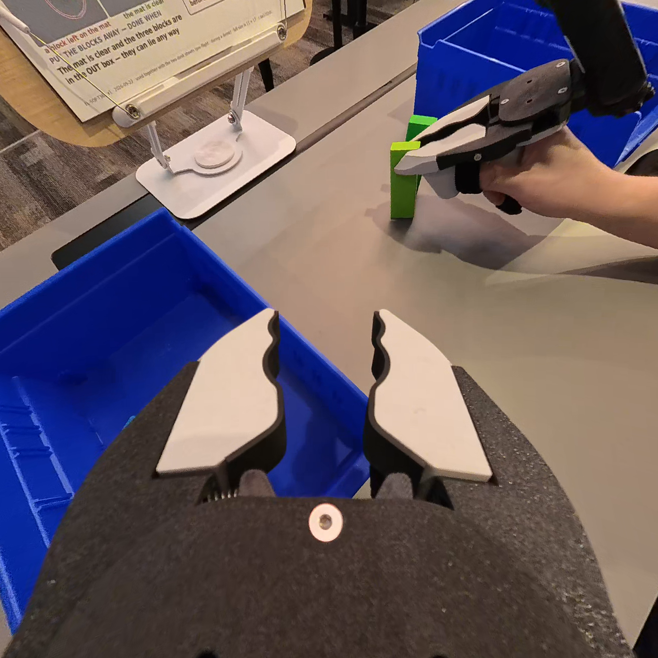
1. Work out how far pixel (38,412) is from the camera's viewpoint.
9.6 inches from the camera.
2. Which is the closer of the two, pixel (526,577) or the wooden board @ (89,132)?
Pixel (526,577), it seems.
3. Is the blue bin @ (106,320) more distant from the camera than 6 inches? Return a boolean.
True
